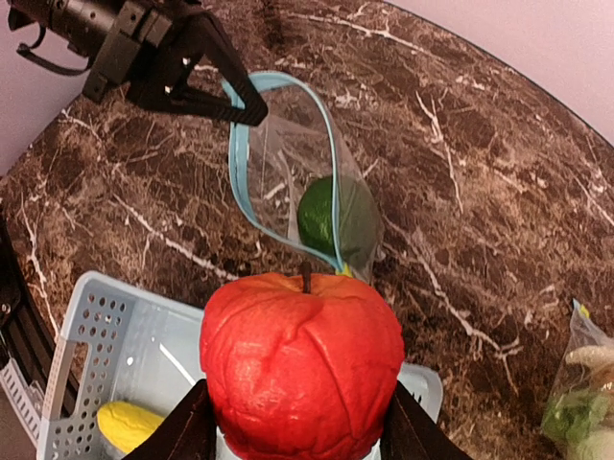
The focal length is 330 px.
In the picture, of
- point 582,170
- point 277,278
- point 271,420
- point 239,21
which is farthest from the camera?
point 239,21

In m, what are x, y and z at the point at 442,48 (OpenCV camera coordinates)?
(0.215, -0.272, 0.406)

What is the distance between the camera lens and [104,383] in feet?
0.865

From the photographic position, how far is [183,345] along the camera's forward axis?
28.9 cm

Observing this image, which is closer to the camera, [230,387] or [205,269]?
[230,387]

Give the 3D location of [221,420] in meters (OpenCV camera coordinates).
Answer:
(-0.020, 0.050, 0.075)

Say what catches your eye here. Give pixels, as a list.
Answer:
- dark green round fruit [321,216]

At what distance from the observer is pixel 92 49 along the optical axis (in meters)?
0.150

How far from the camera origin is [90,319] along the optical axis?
24.4cm

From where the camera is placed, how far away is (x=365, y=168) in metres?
0.343

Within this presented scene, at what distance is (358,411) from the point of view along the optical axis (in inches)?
2.63

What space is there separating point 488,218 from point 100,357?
41.6 centimetres

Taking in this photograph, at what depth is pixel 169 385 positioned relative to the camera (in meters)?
0.276

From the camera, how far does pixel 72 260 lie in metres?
0.338

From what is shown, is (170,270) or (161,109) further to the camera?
(170,270)

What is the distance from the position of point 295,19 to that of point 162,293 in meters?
0.448

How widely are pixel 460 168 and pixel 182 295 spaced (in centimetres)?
32.7

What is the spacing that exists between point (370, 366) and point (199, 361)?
0.840 feet
